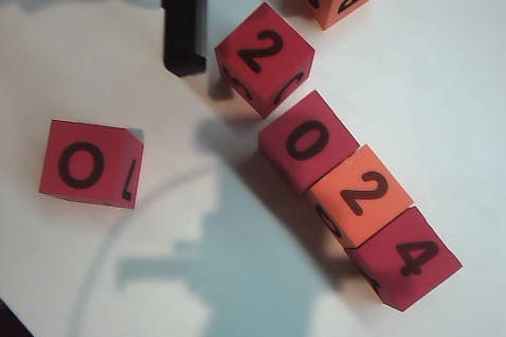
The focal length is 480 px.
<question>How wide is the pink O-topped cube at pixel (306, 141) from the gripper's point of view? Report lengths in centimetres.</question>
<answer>5.4 centimetres</answer>
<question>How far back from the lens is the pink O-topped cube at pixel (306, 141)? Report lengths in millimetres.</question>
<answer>327 millimetres</answer>
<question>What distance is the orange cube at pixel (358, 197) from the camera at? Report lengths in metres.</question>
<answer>0.323 metres</answer>
